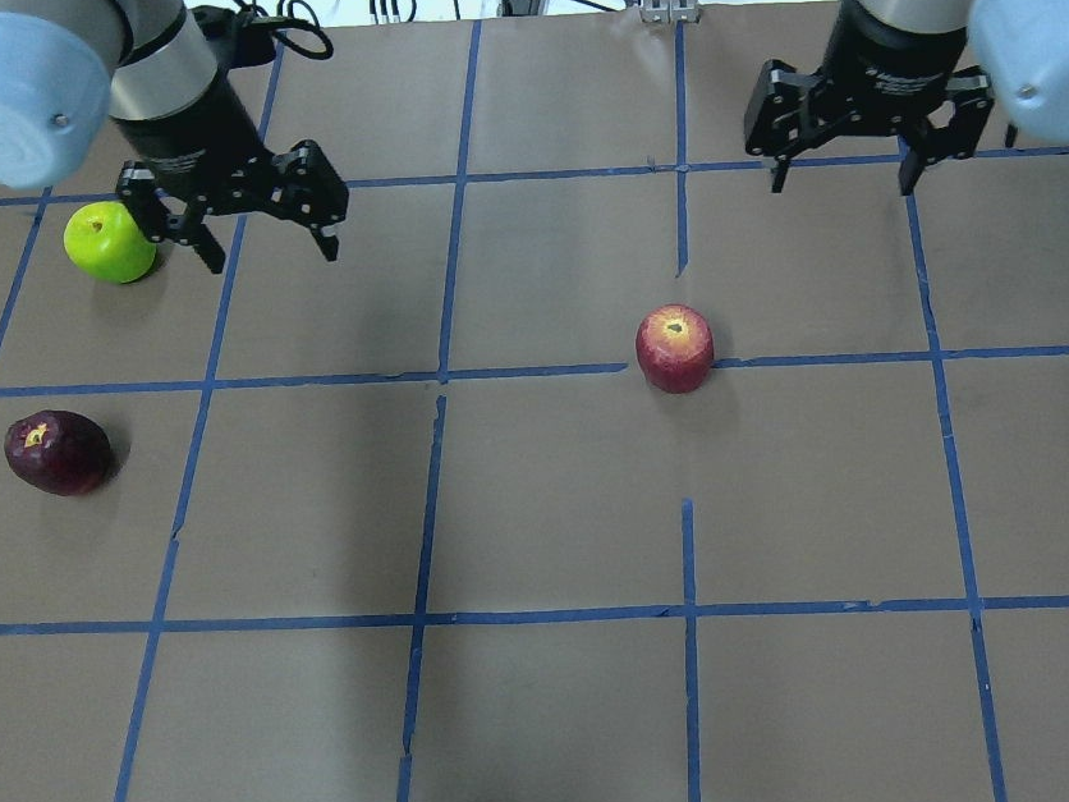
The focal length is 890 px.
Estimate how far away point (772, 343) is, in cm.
88.7
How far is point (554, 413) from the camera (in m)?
0.869
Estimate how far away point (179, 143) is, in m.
0.566
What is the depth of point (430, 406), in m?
0.881
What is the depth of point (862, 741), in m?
0.737
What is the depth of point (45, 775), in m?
0.759
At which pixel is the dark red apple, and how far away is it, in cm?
(64, 453), 80.6 cm
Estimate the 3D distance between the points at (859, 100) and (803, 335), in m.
0.398
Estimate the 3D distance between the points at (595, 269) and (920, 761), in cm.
55.3
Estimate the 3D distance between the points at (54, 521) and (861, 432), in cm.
77.6
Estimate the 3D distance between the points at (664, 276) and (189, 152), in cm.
46.4
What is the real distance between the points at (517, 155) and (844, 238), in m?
0.373
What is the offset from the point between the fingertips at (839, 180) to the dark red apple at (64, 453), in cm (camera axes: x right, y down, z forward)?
-66.6, 20.8, 16.9
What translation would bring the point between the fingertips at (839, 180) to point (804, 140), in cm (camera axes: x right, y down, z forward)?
-3.5, -1.1, -6.7
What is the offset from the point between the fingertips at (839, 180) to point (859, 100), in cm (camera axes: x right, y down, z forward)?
-1.3, -1.8, -12.5
